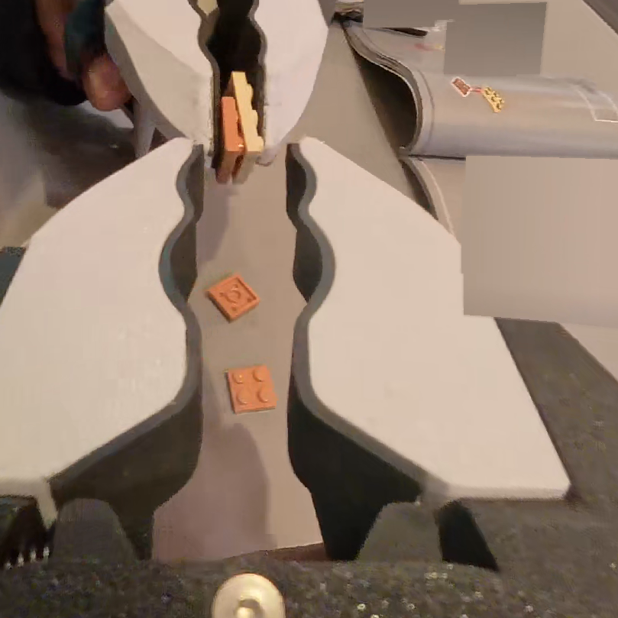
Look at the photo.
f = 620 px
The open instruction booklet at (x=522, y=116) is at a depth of 33.2 cm.
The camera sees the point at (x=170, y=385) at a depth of 7.5 cm.
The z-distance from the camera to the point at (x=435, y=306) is 8.9 cm.
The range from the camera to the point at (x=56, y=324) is 8.0 cm.
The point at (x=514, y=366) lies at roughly 8.3 cm from the camera.
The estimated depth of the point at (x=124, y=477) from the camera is 7.1 cm.
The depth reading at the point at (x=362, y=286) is 9.1 cm.
